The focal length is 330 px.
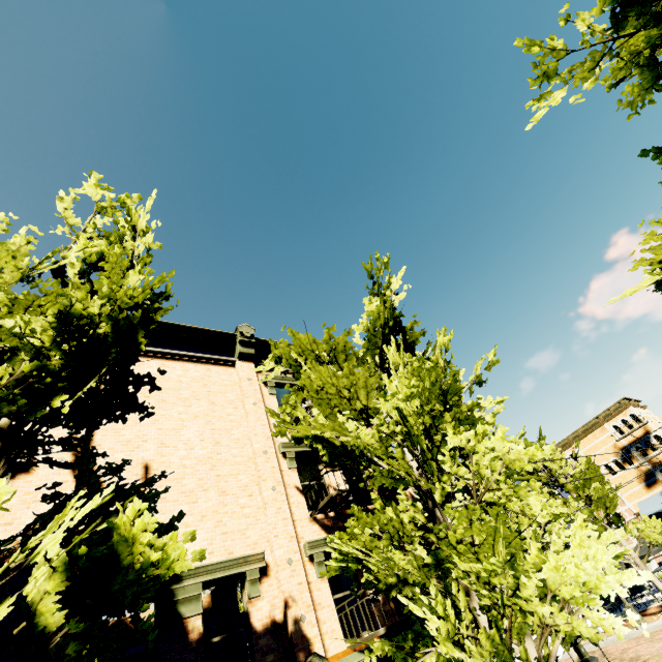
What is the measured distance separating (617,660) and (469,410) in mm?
17725

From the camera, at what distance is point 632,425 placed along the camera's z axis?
34.2m

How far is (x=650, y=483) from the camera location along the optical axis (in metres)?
32.3

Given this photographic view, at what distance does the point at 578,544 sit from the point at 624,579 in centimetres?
68

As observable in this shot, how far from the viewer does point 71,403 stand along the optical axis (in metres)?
4.01

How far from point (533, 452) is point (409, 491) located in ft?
26.9

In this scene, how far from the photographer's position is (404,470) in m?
5.23

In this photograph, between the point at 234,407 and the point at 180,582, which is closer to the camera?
the point at 180,582

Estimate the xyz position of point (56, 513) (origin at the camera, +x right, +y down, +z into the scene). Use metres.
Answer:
(-3.94, 2.62, 4.75)

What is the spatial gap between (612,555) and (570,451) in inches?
1607

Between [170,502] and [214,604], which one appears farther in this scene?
[214,604]

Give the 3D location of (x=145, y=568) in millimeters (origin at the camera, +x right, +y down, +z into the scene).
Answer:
(-1624, 2076, 2895)

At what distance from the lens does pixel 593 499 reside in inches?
736

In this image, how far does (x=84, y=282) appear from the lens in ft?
17.3

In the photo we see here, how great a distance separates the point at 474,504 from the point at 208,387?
8895mm

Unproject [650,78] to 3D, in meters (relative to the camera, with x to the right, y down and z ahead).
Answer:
(4.81, -3.81, 4.98)

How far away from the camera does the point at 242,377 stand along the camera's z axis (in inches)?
480

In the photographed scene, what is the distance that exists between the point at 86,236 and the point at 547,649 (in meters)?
9.92

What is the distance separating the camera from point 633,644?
621 inches

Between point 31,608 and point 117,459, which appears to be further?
point 117,459

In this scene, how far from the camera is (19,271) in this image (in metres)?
4.98

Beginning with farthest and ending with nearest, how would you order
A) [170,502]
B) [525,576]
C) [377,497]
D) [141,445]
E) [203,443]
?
1. [203,443]
2. [141,445]
3. [170,502]
4. [377,497]
5. [525,576]

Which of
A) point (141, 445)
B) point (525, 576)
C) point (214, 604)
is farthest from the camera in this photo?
point (214, 604)
